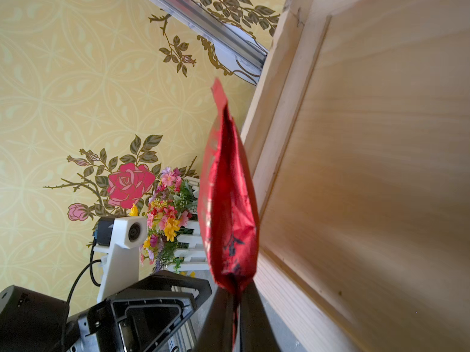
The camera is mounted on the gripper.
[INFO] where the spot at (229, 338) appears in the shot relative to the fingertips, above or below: below
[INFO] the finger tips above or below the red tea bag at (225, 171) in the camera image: below
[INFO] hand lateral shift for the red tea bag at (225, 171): left by 0.3 centimeters
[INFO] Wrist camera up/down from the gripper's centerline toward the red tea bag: up
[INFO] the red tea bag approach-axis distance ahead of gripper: 0.8 centimeters
